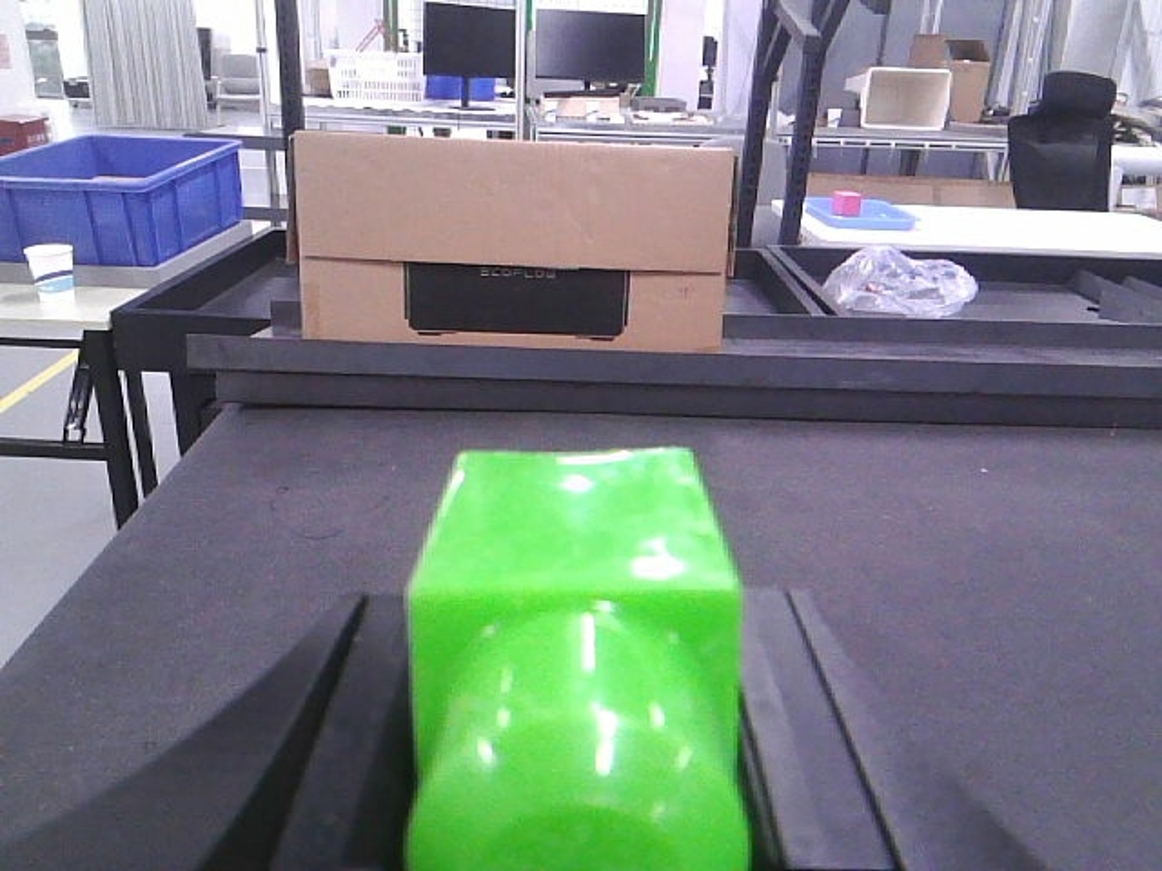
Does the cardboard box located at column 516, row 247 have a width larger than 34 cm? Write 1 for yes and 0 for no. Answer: 0
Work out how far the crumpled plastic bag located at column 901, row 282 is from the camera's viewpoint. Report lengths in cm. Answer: 167.0 cm.
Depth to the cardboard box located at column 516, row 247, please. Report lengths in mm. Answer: 940 mm.
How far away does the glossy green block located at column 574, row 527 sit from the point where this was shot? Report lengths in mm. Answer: 94 mm.
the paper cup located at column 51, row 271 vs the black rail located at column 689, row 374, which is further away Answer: The paper cup.
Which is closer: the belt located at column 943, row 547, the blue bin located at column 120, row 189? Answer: The belt.
